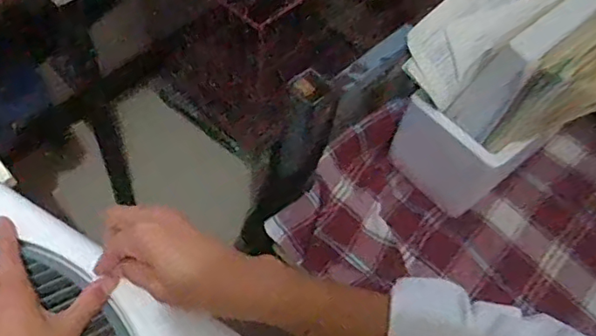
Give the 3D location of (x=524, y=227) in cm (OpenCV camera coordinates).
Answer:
(32.2, 8.5, 84.0)

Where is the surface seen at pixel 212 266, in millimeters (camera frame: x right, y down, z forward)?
(-67, 77, 433)

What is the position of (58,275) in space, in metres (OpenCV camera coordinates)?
(-0.210, 0.094, 0.476)

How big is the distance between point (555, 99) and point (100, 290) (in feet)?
1.686

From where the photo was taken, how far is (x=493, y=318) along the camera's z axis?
43.2 cm

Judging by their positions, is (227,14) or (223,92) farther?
(223,92)

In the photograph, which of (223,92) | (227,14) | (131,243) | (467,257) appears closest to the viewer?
(131,243)

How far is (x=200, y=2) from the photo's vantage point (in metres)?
1.121

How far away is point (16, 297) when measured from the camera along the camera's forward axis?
0.420m

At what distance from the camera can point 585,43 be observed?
0.624 metres

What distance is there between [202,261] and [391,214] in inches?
18.70

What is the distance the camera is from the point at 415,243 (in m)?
0.847

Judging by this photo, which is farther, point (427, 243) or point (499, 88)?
point (427, 243)

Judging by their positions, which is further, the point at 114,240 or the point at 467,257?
the point at 467,257

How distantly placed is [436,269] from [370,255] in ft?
0.339

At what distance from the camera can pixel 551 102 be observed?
2.131ft

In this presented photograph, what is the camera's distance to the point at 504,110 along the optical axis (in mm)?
711

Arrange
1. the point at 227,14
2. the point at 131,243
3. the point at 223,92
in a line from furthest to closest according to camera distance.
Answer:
the point at 223,92, the point at 227,14, the point at 131,243

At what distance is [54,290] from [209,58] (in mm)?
794

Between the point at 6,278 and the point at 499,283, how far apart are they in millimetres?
649

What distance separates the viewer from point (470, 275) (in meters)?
0.833

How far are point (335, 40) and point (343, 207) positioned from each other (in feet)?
2.533

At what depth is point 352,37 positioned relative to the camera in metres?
1.553
